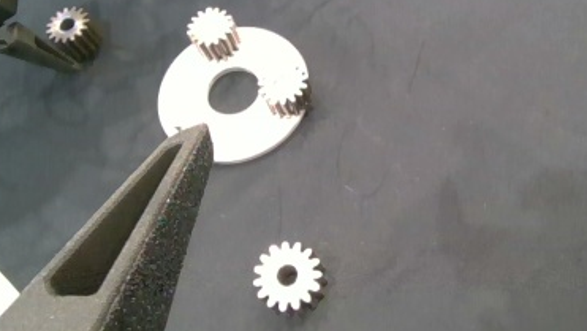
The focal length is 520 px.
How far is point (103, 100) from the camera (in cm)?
48.2
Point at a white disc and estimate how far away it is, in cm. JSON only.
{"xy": [252, 130], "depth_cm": 44.9}
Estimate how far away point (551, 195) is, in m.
0.416
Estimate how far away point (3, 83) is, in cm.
50.0
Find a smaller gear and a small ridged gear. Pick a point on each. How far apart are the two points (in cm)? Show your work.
Smaller gear: at (73, 32), depth ~ 47.8 cm
Small ridged gear: at (214, 35), depth ~ 44.9 cm
Difference across the image ~ 14.2 cm
Depth difference = 47.8 - 44.9 = 2.9 cm
Total distance = sqrt(difference across the image**2 + depth difference**2) = sqrt(14.2**2 + 2.9**2) = 14.5 cm
